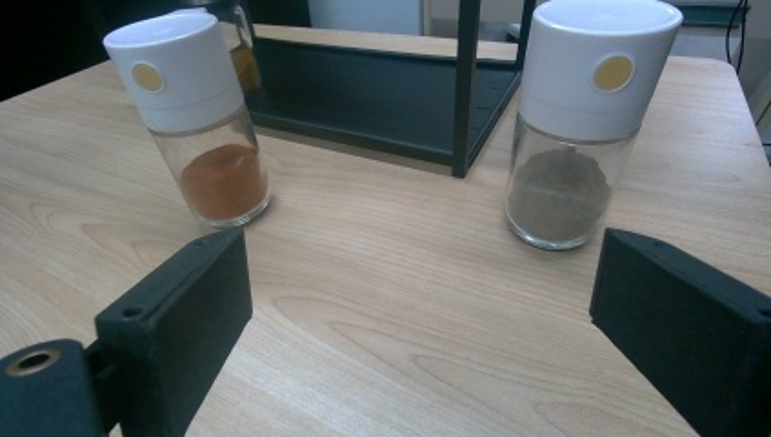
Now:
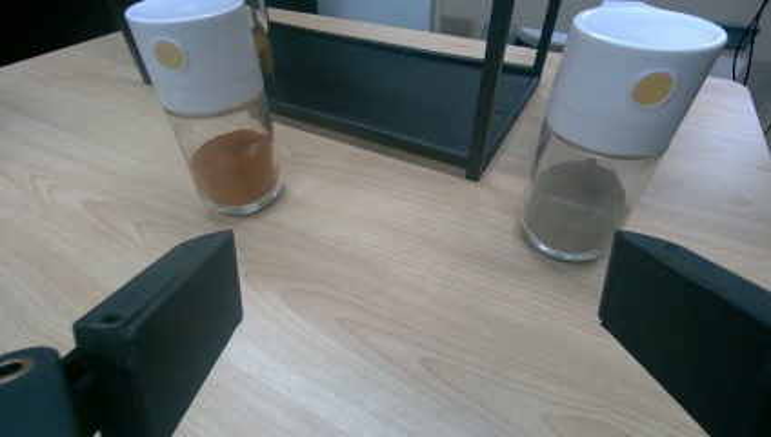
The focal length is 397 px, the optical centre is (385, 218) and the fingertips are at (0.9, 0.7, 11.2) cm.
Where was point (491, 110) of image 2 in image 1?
[470, 106]
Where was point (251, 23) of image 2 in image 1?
[236, 41]
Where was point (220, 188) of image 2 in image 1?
[210, 203]
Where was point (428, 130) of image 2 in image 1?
[413, 131]
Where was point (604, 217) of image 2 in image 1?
[587, 204]
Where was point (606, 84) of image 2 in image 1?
[569, 72]
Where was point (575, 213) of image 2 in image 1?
[558, 202]
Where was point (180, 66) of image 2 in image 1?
[159, 87]
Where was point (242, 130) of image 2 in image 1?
[228, 144]
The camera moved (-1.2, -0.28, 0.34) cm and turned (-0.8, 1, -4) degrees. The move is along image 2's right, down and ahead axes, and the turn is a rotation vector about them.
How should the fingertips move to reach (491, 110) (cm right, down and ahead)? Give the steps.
In image 1: (470, 106)
Lens distortion: small
Without the rotation = (470, 106) rotated by (0.8, -1, 4) degrees = (471, 106)
Disparity in x = 471 - 491 = -20 px
Pixels from centre = 471 - 385 = 86 px
Depth = (focal length × move right - pixels from centre × move ahead) / disparity = (397 × (-1.2) - 86 × 0.34) / (-20) = (-476.4 - 29.24) / (-20) = -505.64 / (-20) = 25.3 cm
Right of the camera = (x - centre x) × depth / focal length = (491 - 385) × 25.3 / 397 = 6.8 cm
Down from the camera = (y - centre y) × depth / focal length = (110 - 218) × 25.3 / 397 = -6.9 cm
Offset = (right, down, depth) - fingertips = (6.8, -6.9, 25.3) - (0.9, 0.7, 11.2) = (5.9, -7.6, 14.1) cm
Is that point where the fingertips would close? no
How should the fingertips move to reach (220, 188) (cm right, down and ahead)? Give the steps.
In image 1: (210, 203)
Lens distortion: small
Without the rotation = (210, 203) rotated by (0.8, -1, 4) degrees = (203, 185)
Disparity in x = 203 - 220 = -17 px
Pixels from centre = 203 - 385 = -182 px
Depth = (focal length × move right - pixels from centre × move ahead) / disparity = (397 × (-1.2) - (-182) × 0.34) / (-17) = (-476.4 - (-61.88)) / (-17) = -414.52 / (-17) = 24.4 cm
Right of the camera = (x - centre x) × depth / focal length = (220 - 385) × 24.4 / 397 = -10.1 cm
Down from the camera = (y - centre y) × depth / focal length = (188 - 218) × 24.4 / 397 = -1.8 cm
Offset = (right, down, depth) - fingertips = (-10.1, -1.8, 24.4) - (0.9, 0.7, 11.2) = (-11.0, -2.5, 13.2) cm
Is that point where the fingertips would close? no
